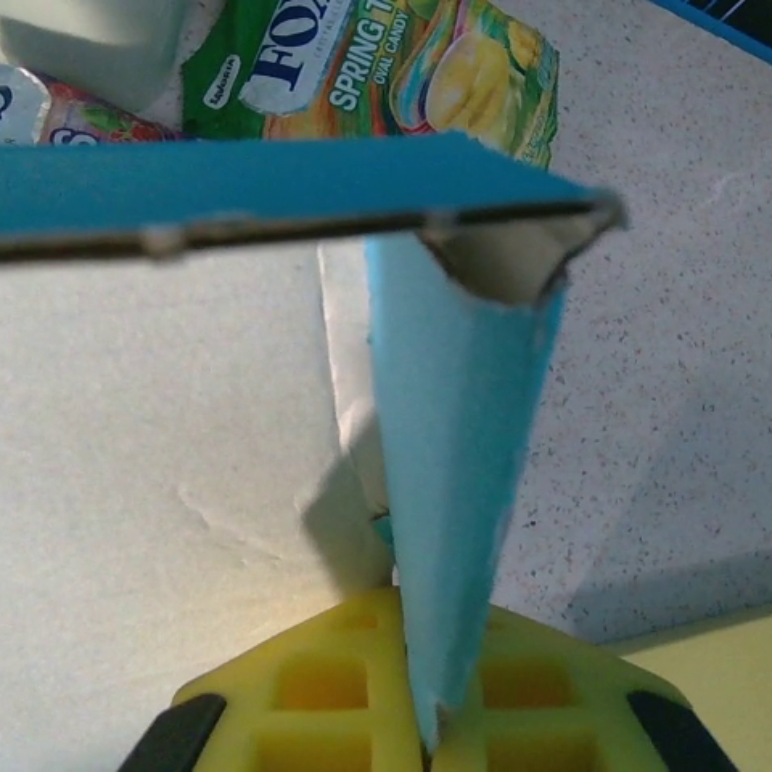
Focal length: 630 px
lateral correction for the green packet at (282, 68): Left
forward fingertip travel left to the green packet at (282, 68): 8 inches
